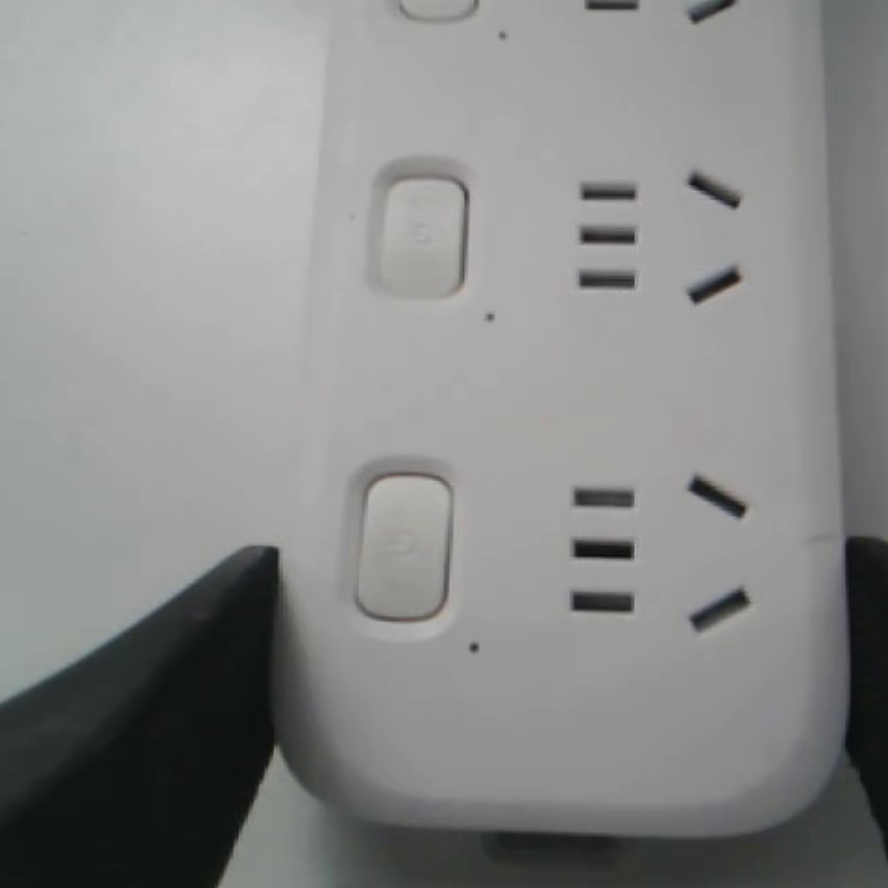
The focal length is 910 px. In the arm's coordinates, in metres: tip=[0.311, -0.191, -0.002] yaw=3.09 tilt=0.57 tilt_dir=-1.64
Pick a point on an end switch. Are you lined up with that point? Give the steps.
End switch: pixel (404, 544)
Spot straight below the gripper: (561, 639)
Error right in the picture ≈ -0.018 m
Error up in the picture ≈ 0.012 m
Picture right, in the arm's axes = (cos(yaw), sin(yaw)) = (cos(3.09), sin(3.09)) = (-0.999, 0.052)
Picture up, in the arm's axes = (-sin(yaw), cos(yaw)) = (-0.052, -0.999)
Move = error right × picture right + error up × picture up = -0.018 × (-0.999, 0.052) + 0.012 × (-0.052, -0.999) = (0.017, -0.013) m
Goal = tip + move = (0.311, -0.191) + (0.017, -0.013) = (0.328, -0.204) m
Distance to move = √(0.017² + (-0.013)²) = 0.021 m
Lined up (within 0.02 m)? 0.021 ≥ 0.02, so no
